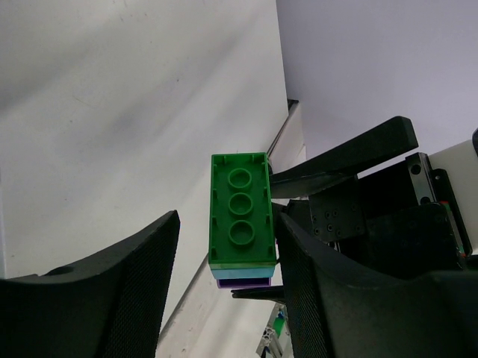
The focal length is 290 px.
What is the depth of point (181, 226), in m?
0.379
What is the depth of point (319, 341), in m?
0.075
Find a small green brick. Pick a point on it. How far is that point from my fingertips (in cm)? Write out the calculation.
Where the fingertips would meet: pixel (226, 215), depth ~ 14.9 cm
Small green brick: pixel (241, 229), depth ~ 14.4 cm
Ahead = object depth - fingertip depth = 14.4 - 14.9 = -0.5 cm
Right of the fingertips ~ 0.8 cm
Down from the fingertips ~ 0.6 cm
Distance = sqrt(ahead**2 + right**2 + down**2) = sqrt((-0.5)**2 + 0.8**2 + 0.6**2) = 1.1 cm
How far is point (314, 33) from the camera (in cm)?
53.3
